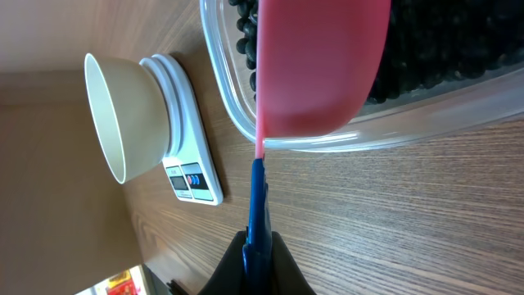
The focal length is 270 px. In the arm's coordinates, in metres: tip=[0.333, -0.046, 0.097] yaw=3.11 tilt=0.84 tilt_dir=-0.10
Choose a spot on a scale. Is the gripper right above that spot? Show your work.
Scale: pixel (186, 161)
Where the gripper would land: (394, 161)
Gap right in the image ~ -0.259 m
Gap up in the image ~ -0.085 m
Image right, in the arm's axes = (cos(yaw), sin(yaw)) = (cos(3.11), sin(3.11)) = (-1.000, 0.032)
Image up, in the arm's axes = (-sin(yaw), cos(yaw)) = (-0.032, -1.000)
Move = gap right * image right + gap up * image up = -0.259 * (-1.000, 0.032) + (-0.085) * (-0.032, -1.000) = (0.262, 0.077) m
New position = tip + move = (0.333, -0.046) + (0.262, 0.077) = (0.595, 0.031) m
Distance to move = sqrt(0.262**2 + 0.077**2) = 0.273 m
Lined up (within 0.02 m)? 0.273 >= 0.02, so no
